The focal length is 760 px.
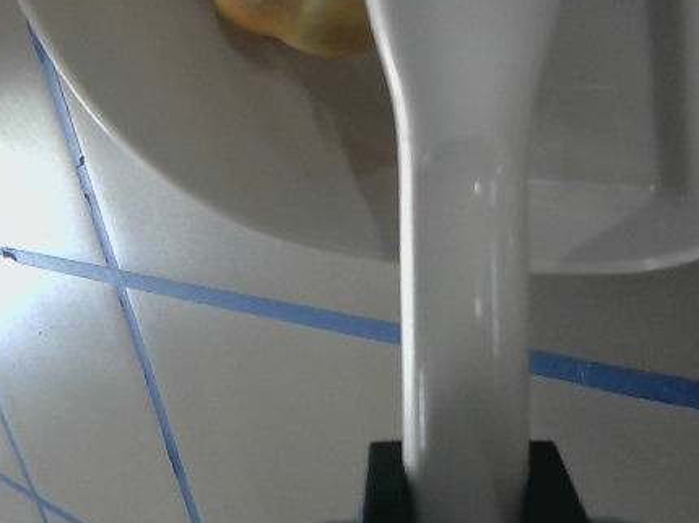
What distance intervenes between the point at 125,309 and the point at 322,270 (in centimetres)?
16.9

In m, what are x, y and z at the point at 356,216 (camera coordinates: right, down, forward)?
(0.002, -0.013, 0.217)

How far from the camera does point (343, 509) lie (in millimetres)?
371

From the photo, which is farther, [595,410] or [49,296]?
[49,296]

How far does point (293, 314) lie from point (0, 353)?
345mm

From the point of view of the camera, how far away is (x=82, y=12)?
0.21m

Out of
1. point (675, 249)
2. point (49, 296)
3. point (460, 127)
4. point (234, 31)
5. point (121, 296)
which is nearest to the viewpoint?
point (460, 127)

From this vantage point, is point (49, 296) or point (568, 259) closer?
point (568, 259)

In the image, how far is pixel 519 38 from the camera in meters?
0.13

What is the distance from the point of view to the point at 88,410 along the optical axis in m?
0.52

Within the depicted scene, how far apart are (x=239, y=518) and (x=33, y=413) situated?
0.23m

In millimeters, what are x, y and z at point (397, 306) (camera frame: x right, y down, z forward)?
(18, 17, 289)

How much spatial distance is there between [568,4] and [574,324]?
102 millimetres

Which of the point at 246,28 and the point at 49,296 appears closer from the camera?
the point at 246,28

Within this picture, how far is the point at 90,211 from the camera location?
1.347ft

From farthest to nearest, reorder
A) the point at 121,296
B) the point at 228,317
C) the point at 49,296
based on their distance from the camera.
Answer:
the point at 49,296
the point at 121,296
the point at 228,317

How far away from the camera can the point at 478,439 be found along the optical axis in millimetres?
132

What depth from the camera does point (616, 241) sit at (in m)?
0.20

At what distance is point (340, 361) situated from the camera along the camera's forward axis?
1.067 feet

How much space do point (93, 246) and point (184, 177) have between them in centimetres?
23.0

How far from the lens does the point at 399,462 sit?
149 millimetres

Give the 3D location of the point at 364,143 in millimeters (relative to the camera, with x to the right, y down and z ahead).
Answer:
(5, -35, 225)

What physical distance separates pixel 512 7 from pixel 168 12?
0.434 feet
